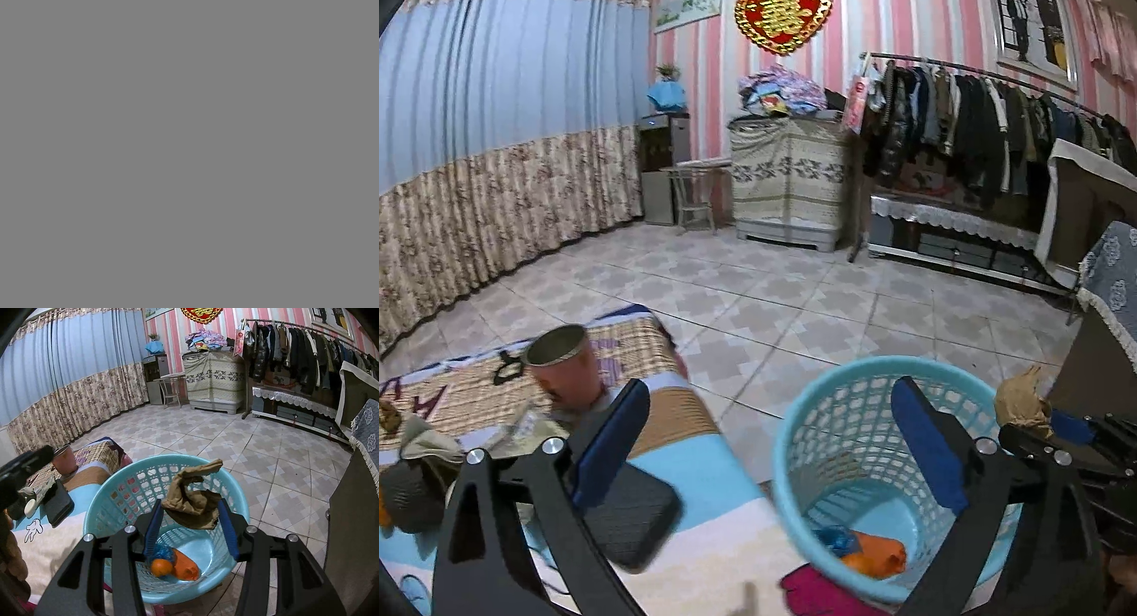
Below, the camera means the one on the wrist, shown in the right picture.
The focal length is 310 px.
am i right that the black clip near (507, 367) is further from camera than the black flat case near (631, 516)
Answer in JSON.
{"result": true}
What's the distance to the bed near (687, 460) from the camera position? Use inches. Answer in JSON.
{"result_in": 9.3}
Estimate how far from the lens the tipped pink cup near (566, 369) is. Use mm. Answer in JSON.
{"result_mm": 244}
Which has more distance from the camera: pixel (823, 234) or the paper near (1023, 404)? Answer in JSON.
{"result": "pixel (823, 234)"}
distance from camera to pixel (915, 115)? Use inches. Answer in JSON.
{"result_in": 51.6}
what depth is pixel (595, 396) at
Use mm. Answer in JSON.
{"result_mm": 283}
